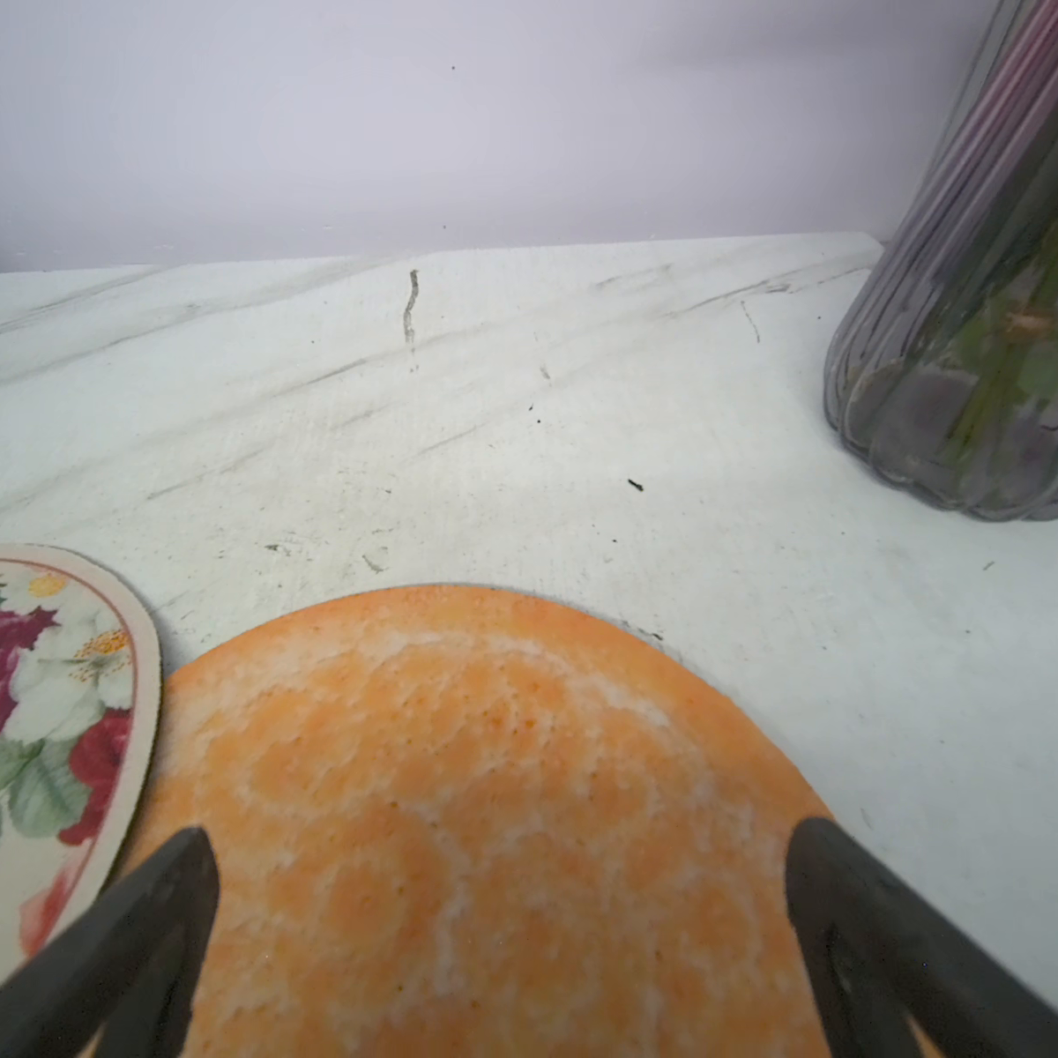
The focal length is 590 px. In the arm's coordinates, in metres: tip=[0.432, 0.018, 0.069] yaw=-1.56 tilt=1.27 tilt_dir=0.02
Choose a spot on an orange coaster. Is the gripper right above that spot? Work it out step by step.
Orange coaster: pixel (485, 733)
Where the gripper would land: (503, 947)
Gap right in the picture ≈ -0.005 m
Gap up in the picture ≈ 0.046 m
Picture right, in the arm's axes = (cos(yaw), sin(yaw)) = (cos(-1.56), sin(-1.56)) = (0.011, -1.000)
Picture up, in the arm's axes = (-sin(yaw), cos(yaw)) = (1.000, 0.011)
Move = gap right × picture right + gap up × picture up = -0.005 × (0.011, -1.000) + 0.046 × (1.000, 0.011) = (0.046, 0.006) m
Target = tip + move = (0.432, 0.018) + (0.046, 0.006) = (0.478, 0.024) m
Length of the move = √(0.046² + 0.006²) = 0.046 m
Lined up (within 0.02 m)? 0.046 ≥ 0.02, so no
